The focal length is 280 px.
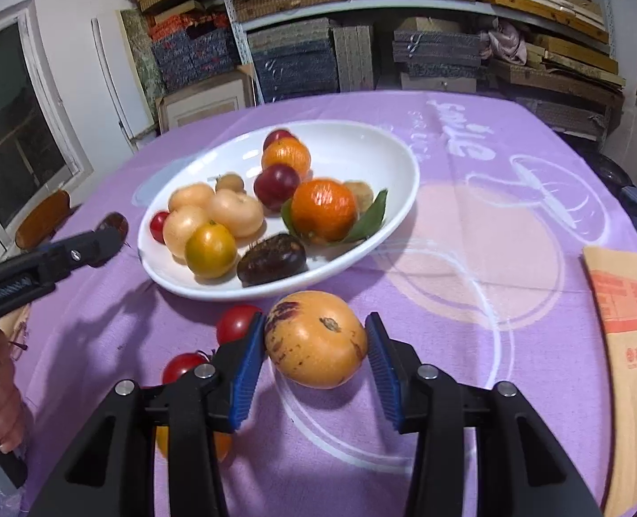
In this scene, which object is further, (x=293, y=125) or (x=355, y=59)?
(x=355, y=59)

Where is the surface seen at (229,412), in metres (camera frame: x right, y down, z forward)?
(-0.023, 0.041, 0.061)

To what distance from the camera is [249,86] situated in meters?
1.087

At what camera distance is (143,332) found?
0.180 meters

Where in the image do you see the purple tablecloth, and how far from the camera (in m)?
[471, 137], 0.307 m

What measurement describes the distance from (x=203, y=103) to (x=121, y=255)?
126.5 centimetres

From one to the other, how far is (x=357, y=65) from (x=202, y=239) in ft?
4.074

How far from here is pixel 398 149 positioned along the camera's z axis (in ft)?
0.755

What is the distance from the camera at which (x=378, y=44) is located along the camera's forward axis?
0.987m

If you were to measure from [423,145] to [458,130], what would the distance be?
0.280 feet

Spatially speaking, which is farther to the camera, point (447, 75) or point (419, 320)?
point (447, 75)

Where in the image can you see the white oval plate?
(391, 226)

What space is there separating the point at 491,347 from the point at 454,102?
0.488 meters

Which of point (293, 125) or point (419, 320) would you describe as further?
point (293, 125)

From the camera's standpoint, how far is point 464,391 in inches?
2.71

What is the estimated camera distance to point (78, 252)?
11.6 centimetres

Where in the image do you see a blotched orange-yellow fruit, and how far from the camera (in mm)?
(316, 338), 98 mm

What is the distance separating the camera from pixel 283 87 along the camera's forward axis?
1155 mm

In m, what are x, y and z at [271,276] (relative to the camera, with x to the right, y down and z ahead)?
(-0.027, 0.010, 0.155)

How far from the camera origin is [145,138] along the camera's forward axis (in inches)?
49.98
